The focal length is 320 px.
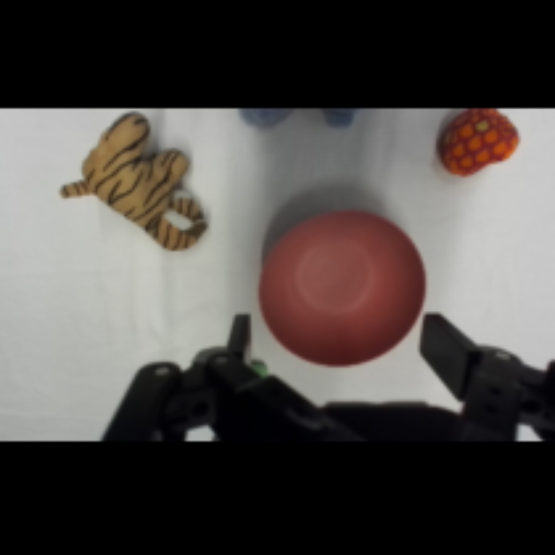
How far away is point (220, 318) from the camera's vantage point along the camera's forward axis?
412 mm

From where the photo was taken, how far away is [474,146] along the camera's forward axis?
0.30 m

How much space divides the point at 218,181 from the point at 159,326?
20.1cm

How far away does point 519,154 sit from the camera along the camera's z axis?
1.141 ft

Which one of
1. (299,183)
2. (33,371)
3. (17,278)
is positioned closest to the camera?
(299,183)

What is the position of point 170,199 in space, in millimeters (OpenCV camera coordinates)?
(-111, -81, 333)

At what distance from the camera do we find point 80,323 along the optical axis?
41.8 centimetres

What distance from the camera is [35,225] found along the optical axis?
0.38 meters

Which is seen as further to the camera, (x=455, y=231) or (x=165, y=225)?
(x=455, y=231)

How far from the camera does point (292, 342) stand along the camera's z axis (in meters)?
0.36

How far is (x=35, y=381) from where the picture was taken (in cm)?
44.4

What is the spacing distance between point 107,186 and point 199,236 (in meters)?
0.10

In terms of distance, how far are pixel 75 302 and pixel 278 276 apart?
0.27 m

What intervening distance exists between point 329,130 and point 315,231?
10.9cm

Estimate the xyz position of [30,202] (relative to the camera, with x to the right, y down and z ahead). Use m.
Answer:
(-0.287, -0.088, 0.375)

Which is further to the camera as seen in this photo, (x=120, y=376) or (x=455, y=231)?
(x=120, y=376)

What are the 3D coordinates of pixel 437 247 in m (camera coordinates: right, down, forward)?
(0.190, -0.036, 0.379)

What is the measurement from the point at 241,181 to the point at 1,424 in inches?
19.38

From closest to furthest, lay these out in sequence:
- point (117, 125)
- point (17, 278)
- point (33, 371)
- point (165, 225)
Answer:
point (117, 125) < point (165, 225) < point (17, 278) < point (33, 371)

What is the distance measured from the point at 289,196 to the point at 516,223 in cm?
26.6

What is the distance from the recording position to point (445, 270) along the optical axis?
0.39 m

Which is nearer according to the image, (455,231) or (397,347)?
(455,231)

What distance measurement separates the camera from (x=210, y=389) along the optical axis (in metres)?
0.10
